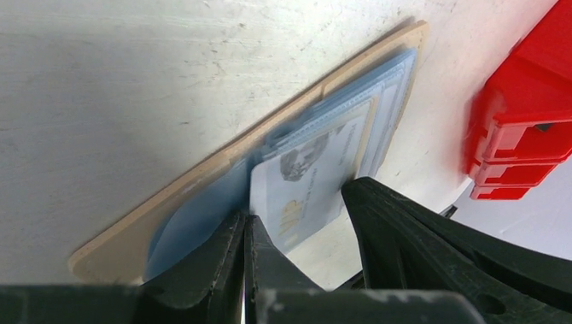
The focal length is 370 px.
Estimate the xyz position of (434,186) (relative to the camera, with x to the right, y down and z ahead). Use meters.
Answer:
(0.183, 0.031, 0.468)

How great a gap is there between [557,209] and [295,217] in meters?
0.69

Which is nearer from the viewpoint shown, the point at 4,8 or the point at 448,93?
the point at 4,8

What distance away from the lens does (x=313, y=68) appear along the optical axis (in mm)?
131

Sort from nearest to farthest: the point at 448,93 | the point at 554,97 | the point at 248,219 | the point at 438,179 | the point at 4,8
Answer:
the point at 4,8 → the point at 248,219 → the point at 448,93 → the point at 554,97 → the point at 438,179

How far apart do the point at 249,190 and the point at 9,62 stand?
0.286ft

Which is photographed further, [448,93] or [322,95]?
[448,93]

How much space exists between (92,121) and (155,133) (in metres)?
0.02

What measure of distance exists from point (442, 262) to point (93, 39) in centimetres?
14.6

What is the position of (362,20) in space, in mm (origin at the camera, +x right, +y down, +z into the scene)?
(27, -50, 135)

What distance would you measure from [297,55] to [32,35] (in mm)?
76

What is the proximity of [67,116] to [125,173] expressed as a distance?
0.03m

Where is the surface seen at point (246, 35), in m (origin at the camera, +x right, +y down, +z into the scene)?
(-0.011, -0.034, 0.099)

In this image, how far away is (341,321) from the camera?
3.1 centimetres

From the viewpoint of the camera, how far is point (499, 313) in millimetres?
136

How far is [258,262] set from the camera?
90 millimetres

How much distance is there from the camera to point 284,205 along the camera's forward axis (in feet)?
0.54

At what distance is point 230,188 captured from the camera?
0.437 feet

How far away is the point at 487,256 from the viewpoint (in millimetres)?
155

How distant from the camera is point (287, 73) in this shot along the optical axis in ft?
0.40

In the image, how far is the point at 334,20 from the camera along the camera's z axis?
0.12 m

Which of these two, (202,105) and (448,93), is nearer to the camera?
(202,105)

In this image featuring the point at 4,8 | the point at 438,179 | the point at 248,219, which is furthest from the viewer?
the point at 438,179
